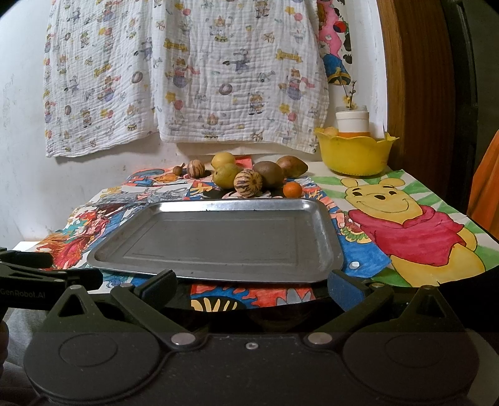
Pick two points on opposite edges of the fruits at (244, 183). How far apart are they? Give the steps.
Physical size ≈ 5.5 cm
Edge pixels: (233, 183), (263, 183)
Apparent size = 263 − 233 = 30 px
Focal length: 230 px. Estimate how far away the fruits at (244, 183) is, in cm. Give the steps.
Depth = focal length × physical size / apparent size = 230 × 5.5 / 30 = 42.2 cm
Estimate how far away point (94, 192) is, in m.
0.699
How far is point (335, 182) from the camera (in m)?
0.489
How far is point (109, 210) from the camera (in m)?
0.397
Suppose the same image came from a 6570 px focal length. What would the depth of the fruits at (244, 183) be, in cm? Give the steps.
Depth = focal length × physical size / apparent size = 6570 × 5.5 / 30 = 1204.5 cm
